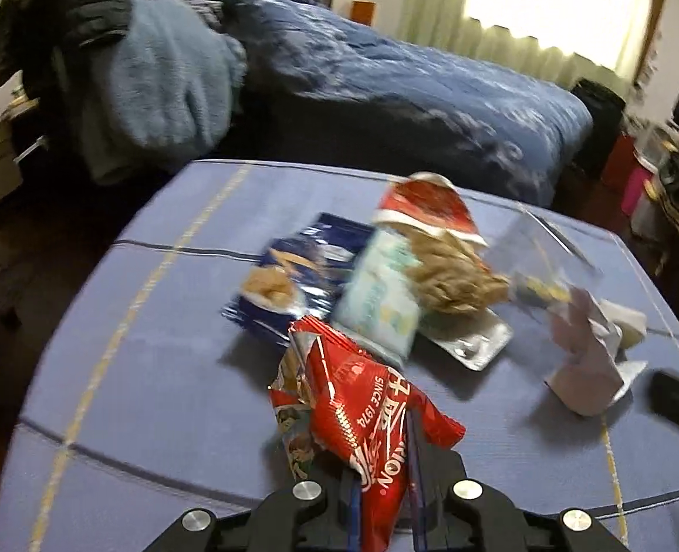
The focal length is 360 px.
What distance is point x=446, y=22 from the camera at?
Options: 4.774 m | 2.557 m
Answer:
2.557 m
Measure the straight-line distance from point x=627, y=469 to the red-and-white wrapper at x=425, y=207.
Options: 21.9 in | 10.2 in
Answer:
10.2 in
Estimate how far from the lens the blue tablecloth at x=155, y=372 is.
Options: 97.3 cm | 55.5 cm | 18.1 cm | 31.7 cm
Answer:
18.1 cm
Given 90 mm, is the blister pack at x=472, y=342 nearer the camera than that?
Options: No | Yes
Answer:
No
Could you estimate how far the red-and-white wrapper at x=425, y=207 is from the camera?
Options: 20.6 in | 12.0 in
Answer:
12.0 in
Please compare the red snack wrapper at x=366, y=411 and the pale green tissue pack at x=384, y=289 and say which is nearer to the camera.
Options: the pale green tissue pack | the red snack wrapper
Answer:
the red snack wrapper
